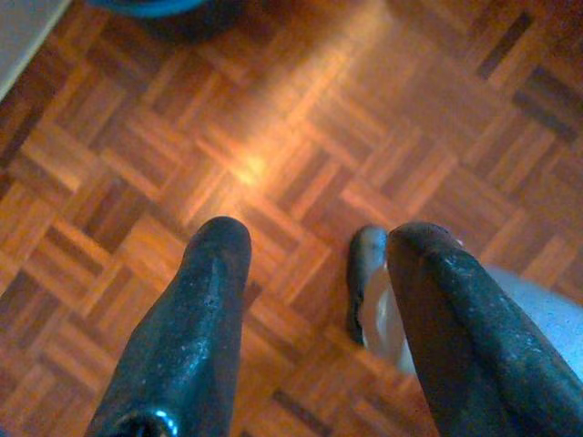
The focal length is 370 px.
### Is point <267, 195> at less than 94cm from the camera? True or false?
true

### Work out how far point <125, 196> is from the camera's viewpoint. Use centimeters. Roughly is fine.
65cm

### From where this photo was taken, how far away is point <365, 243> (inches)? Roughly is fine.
24in

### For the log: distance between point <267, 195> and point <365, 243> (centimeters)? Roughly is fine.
19cm

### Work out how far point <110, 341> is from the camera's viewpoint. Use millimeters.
668mm

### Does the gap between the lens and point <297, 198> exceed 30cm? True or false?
true

